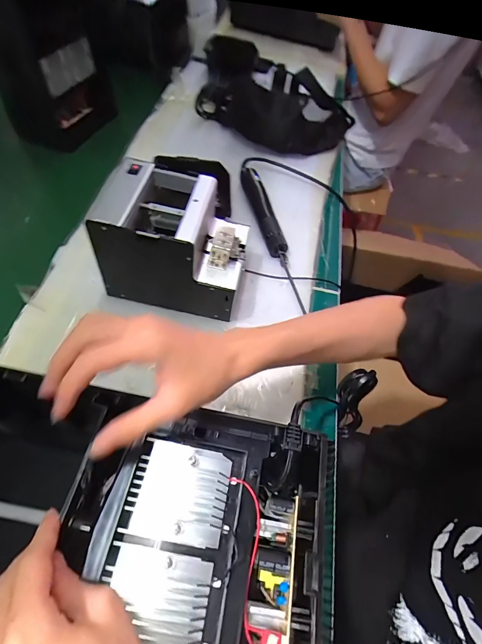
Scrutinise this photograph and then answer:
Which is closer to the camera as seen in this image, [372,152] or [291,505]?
[291,505]

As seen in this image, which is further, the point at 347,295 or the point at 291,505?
the point at 347,295

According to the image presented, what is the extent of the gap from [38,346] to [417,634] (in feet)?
1.658

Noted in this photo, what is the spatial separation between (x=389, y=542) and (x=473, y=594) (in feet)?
0.411

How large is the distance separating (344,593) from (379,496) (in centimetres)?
11.0

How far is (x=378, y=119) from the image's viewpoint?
101.8 cm

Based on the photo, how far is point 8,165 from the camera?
29.45 inches

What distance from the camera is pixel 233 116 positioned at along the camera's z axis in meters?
0.772

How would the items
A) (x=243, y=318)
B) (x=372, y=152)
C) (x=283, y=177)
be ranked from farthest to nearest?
(x=372, y=152) > (x=283, y=177) > (x=243, y=318)

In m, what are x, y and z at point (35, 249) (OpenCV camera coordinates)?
(-0.538, -0.189, 0.882)

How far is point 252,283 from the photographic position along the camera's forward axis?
52.9 centimetres

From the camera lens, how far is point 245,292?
1.682 feet

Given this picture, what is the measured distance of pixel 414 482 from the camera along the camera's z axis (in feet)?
1.204

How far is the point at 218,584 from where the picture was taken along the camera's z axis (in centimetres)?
25.0

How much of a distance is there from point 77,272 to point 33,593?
16.76 inches

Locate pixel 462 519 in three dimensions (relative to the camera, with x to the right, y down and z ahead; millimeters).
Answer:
(186, 165, 283)

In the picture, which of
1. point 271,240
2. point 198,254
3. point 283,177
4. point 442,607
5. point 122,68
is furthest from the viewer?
point 122,68

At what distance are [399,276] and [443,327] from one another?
0.909 m

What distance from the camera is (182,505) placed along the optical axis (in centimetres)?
27.2

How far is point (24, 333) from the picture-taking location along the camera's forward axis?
0.439 m

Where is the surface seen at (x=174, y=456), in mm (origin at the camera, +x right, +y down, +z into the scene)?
(-57, 115, 288)

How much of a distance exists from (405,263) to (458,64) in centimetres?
51.7

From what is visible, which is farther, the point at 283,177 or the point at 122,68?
the point at 122,68
